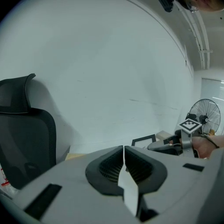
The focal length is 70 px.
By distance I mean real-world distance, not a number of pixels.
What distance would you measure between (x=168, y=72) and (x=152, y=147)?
785 millimetres

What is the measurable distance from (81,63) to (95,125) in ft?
1.111

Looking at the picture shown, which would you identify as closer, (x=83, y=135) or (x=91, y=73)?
(x=91, y=73)

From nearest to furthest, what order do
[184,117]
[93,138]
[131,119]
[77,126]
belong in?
[77,126] → [93,138] → [131,119] → [184,117]

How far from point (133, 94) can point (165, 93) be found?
0.434 meters

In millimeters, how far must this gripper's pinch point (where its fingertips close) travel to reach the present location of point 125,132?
388

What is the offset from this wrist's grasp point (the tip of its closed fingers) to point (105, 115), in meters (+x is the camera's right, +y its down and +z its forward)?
(-0.067, -0.032, 0.287)

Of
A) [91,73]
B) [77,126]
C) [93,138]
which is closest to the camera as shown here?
[91,73]

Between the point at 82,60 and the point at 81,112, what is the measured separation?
0.267 metres

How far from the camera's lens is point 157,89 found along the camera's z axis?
0.482 metres

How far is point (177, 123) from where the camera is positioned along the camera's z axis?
87.9 centimetres

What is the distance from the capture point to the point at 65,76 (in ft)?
0.900

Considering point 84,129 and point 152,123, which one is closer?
point 84,129

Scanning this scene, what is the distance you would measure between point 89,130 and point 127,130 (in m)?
0.266

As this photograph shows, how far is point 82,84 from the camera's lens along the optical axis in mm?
312

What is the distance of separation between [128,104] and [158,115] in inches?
16.29

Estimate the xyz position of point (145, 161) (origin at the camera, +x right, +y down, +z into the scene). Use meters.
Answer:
(0.034, 0.054, 0.054)

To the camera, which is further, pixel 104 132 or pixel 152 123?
pixel 152 123

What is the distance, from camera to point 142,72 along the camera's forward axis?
395 mm

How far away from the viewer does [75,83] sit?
0.986ft

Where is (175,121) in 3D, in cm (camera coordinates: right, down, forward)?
(109.2, 16.7, 82.2)

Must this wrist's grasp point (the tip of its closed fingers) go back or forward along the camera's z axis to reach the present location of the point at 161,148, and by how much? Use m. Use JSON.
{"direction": "forward", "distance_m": 0.051}

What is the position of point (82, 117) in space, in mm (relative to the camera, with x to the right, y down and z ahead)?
(-164, 29, 354)

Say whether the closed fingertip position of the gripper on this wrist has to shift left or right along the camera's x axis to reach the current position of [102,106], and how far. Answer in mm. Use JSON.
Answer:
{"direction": "left", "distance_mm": 80}

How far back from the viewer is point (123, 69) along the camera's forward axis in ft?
1.160

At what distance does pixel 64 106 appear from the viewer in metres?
0.310

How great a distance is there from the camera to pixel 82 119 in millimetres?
357
